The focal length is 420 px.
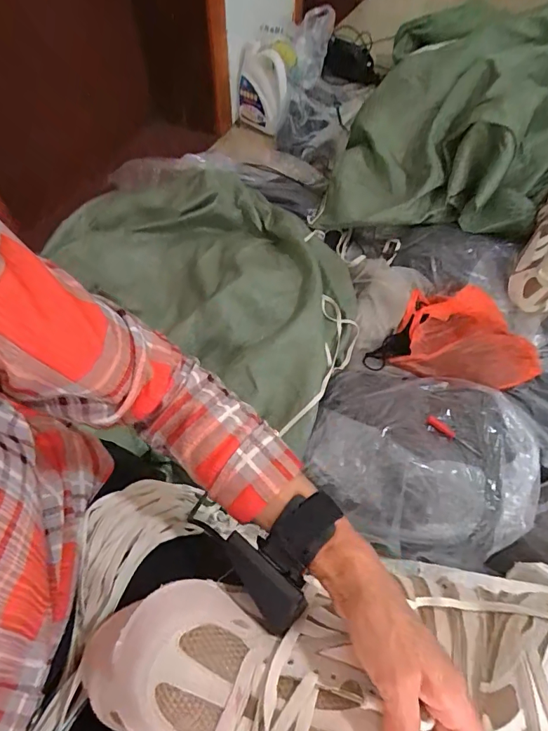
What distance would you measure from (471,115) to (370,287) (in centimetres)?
48.2

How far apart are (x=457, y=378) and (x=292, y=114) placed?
0.993 meters

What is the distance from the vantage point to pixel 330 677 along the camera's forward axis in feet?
0.897

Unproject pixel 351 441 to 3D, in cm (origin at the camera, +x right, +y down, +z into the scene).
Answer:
(12.2, 12.1, 67.8)

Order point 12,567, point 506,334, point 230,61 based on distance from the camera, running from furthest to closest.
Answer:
point 230,61 > point 506,334 > point 12,567

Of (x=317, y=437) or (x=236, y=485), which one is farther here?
(x=317, y=437)

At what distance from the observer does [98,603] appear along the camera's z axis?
339mm

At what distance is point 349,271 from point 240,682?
785 millimetres

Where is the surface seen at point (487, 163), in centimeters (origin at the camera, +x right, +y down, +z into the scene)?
(47.8, -45.5, 94.8)

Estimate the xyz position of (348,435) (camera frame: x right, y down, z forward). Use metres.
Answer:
(0.119, 0.111, 0.683)

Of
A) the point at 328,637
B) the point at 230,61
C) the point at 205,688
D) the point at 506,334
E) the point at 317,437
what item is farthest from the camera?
the point at 230,61

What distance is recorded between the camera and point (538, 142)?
3.389 ft

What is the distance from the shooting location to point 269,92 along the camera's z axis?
4.220 feet

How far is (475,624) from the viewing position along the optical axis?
44.9cm

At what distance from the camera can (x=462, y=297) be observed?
85.6 cm

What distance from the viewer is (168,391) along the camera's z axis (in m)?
0.314

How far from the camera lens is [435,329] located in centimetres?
84.7

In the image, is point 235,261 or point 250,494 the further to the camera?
point 235,261

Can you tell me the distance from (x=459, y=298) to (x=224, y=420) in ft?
2.293

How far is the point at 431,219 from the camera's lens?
0.975 metres

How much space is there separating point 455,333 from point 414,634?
2.213ft

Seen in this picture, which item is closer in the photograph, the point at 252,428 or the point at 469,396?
the point at 252,428

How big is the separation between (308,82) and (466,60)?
0.473 metres
